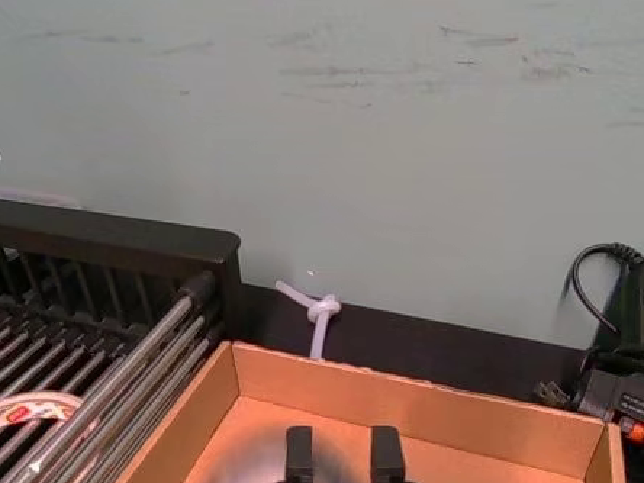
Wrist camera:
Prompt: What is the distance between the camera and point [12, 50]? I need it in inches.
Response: 17.0

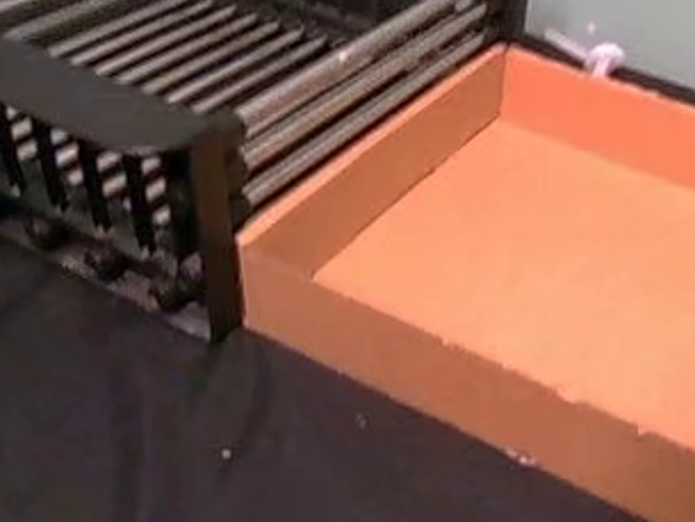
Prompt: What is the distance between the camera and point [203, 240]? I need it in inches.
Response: 12.0

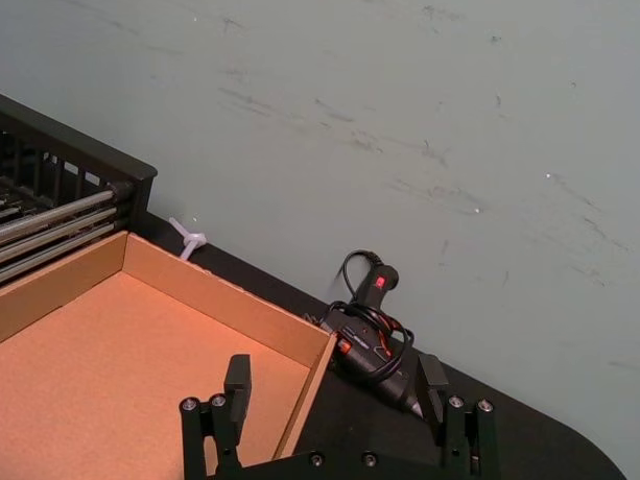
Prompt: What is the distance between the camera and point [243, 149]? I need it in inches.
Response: 16.4

